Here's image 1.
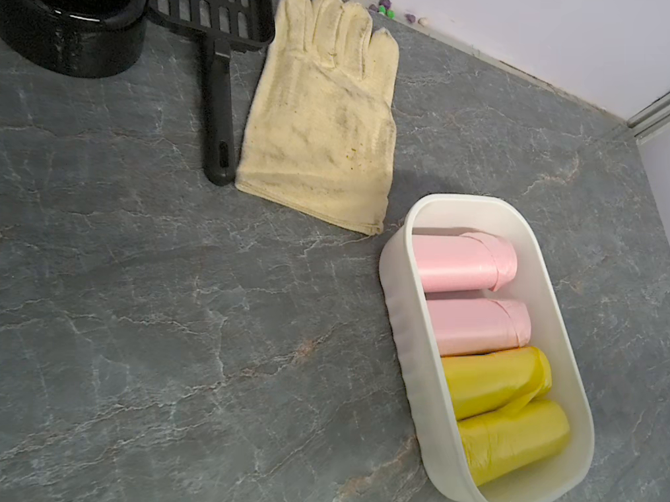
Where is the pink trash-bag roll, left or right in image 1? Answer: right
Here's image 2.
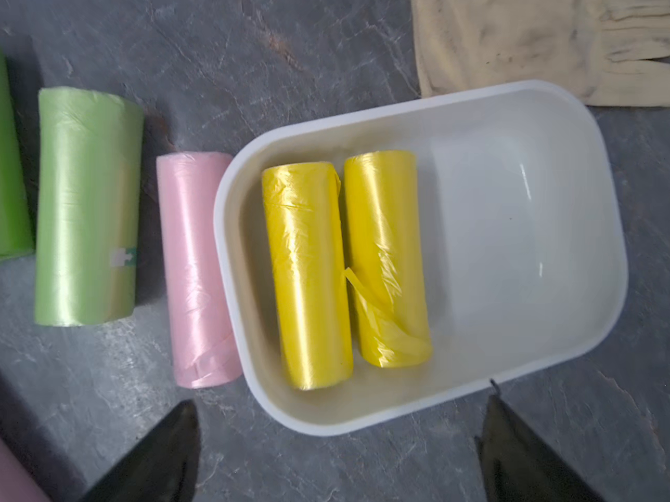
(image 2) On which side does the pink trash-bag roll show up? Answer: left
